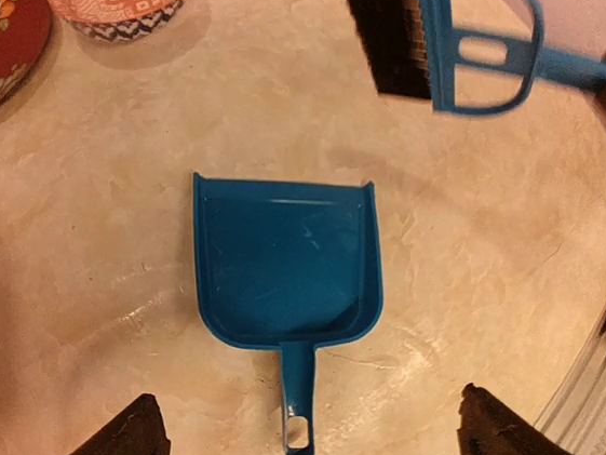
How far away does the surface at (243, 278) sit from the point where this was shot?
0.242 meters
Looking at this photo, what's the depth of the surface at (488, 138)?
0.329 meters
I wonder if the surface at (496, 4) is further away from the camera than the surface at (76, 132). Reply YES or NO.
YES
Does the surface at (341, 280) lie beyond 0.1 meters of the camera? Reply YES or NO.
YES
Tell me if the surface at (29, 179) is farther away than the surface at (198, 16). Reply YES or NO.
NO
